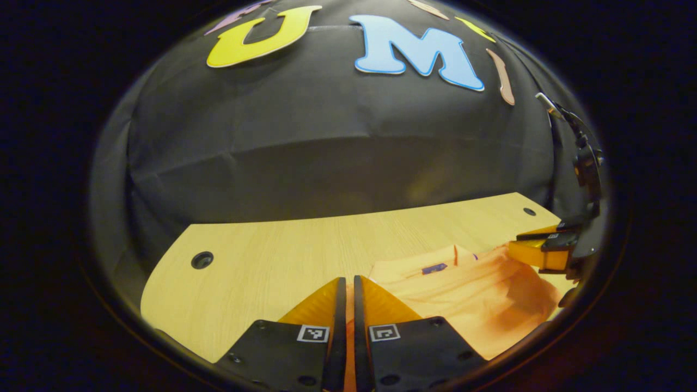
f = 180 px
<question>How far from the camera would you say the orange shirt at 474,299 is (cm)? Return JSON.</question>
<answer>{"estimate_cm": 15}</answer>
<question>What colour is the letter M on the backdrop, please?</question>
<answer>Light blue</answer>
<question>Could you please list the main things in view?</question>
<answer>There is a wooden table, a piece of clothing, robot grippers, and a dark cloth backdrop with letters on it.</answer>
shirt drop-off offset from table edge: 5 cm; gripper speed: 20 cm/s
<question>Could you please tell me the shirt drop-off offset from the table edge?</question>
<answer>The shirt drop-off offset from the table edge is 5 cm.</answer>
<question>please estimate depth for the wooden table at 283,250
Give it in cm. Return JSON.</question>
<answer>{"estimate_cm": 29}</answer>
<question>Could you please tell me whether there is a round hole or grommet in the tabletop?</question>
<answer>Yes, there are round dark grommets in the tabletop.</answer>
